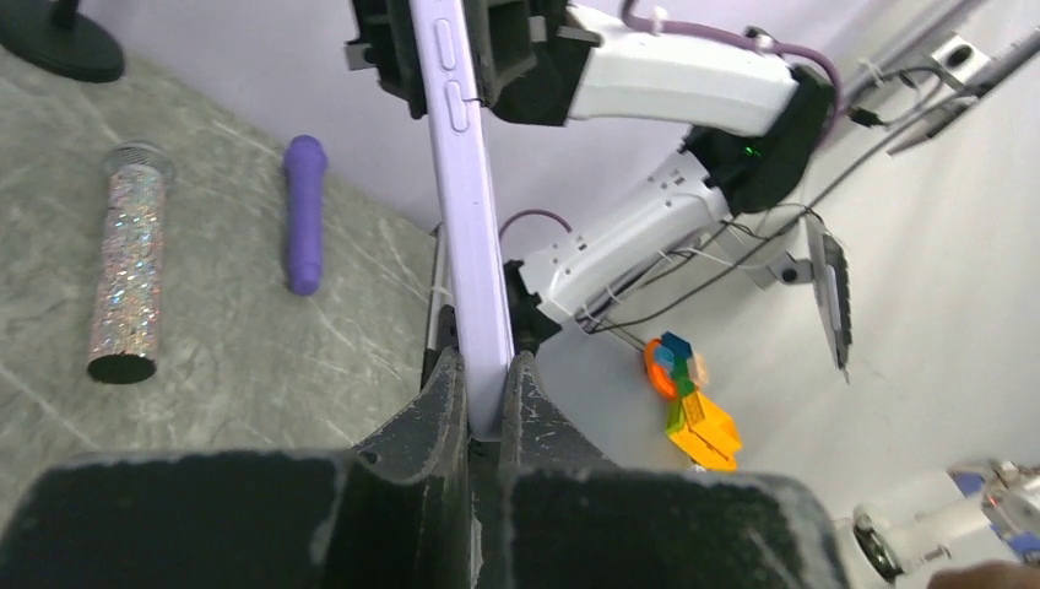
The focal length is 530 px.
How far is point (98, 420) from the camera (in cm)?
33.9
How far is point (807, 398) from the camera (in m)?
1.45
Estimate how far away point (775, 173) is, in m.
0.44
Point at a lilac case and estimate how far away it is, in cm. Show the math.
Position in the image: (475, 177)
Edge pixels: (443, 221), (494, 214)
Apparent size = sqrt((494 - 443)**2 + (221 - 214)**2) = 51 px
Actual size ~ 1.2 cm
Distance from the camera = focal length * actual size / apparent size = 530 * 1.2 / 51 = 12.5 cm
